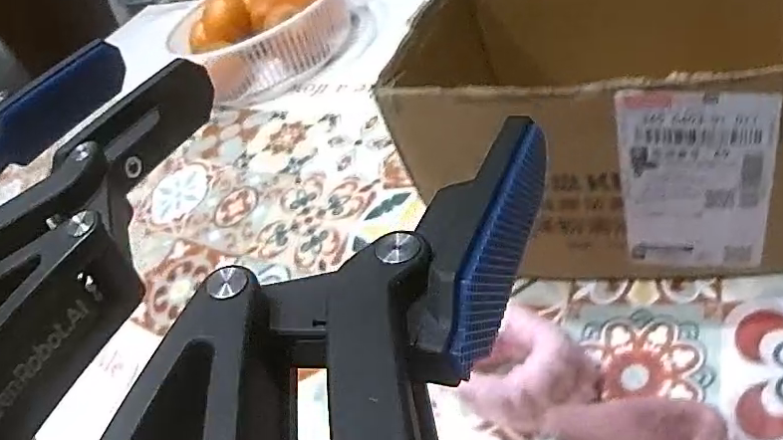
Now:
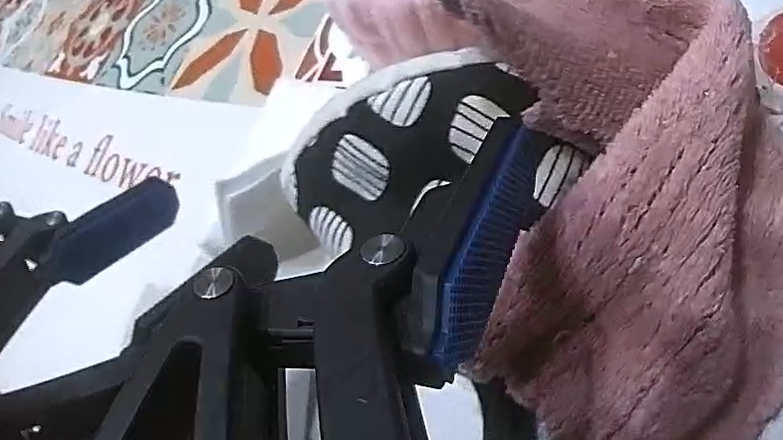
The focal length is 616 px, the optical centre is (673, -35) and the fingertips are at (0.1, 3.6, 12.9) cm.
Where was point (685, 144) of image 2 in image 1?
out of view
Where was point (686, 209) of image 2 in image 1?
out of view
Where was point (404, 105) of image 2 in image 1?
out of view
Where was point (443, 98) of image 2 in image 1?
out of view
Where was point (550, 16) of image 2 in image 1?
[604, 433]
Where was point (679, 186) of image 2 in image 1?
out of view
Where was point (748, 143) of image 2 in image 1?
out of view
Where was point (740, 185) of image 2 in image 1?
out of view
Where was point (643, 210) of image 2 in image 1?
out of view
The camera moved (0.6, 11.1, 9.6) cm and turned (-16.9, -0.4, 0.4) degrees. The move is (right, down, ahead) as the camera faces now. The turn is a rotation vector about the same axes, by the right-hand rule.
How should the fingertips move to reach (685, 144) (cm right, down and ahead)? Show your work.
Same point in image 1: out of view, so can't triangulate
Estimated depth ≈ 12.5 cm
Right of the camera = (x − centre x) × depth ÷ focal length = (685 − 673) × 12.5 ÷ 616 = 0.2 cm
Down from the camera = (y − centre y) × depth ÷ focal length = (144 − (-35)) × 12.5 ÷ 616 = 3.6 cm
Offset = (right, down, depth) − fingertips = (0.2, 3.6, 12.5) − (0.1, 3.6, 12.9) = (0.1, 0.0, -0.4) cm
Is that point where the fingertips would close? yes
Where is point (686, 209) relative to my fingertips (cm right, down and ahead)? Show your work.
Same point in image 1: out of view, so can't triangulate
Estimated depth ≈ 11.9 cm
Right of the camera ≈ 0.3 cm
Down from the camera ≈ 5.0 cm
Offset = (right, down, depth) − fingertips = (0.3, 5.0, 11.9) − (0.1, 3.6, 12.9) = (0.2, 1.4, -1.0) cm
Is that point where the fingertips would close? maybe
